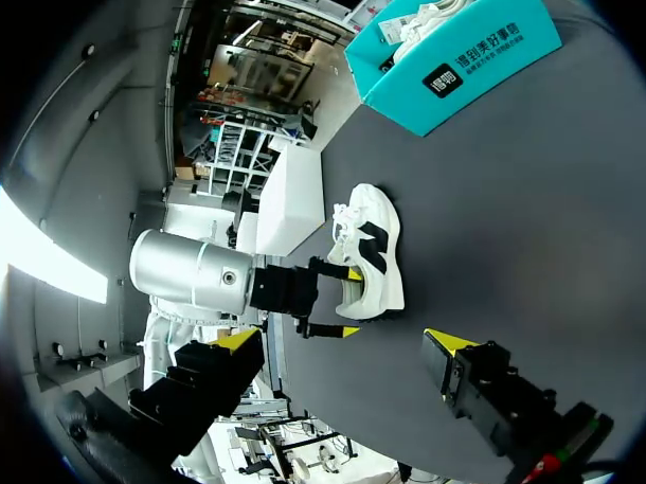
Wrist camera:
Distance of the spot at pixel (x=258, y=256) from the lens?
163.8 centimetres
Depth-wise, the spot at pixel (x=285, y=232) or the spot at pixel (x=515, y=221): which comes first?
The spot at pixel (x=515, y=221)
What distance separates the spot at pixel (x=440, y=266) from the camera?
32.8 centimetres
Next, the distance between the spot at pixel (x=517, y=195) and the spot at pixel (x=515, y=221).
3.9 centimetres
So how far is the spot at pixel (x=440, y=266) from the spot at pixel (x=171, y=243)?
41.3 centimetres
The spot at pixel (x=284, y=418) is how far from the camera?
180.7 centimetres
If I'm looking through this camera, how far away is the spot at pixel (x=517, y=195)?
21.5 centimetres
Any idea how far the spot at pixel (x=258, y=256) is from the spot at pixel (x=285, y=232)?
96.3 centimetres
